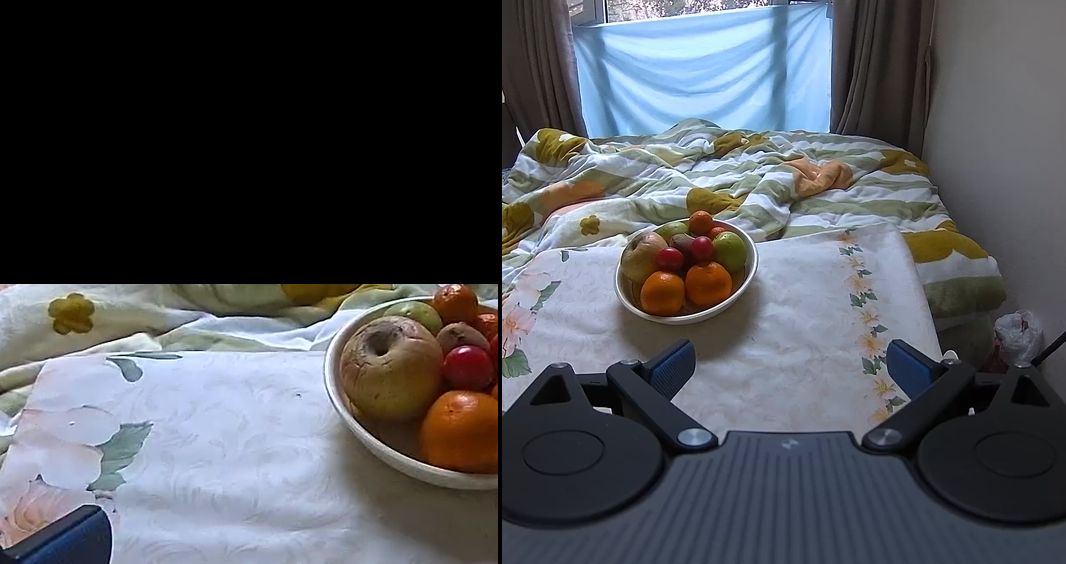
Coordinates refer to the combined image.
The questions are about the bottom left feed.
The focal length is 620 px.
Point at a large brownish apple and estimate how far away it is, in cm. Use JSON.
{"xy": [389, 368], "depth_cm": 38.1}
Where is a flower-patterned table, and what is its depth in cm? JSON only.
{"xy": [240, 496], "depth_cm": 37.4}
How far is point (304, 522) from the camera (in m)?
0.36
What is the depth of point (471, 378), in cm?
37.8
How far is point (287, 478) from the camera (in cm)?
38.7
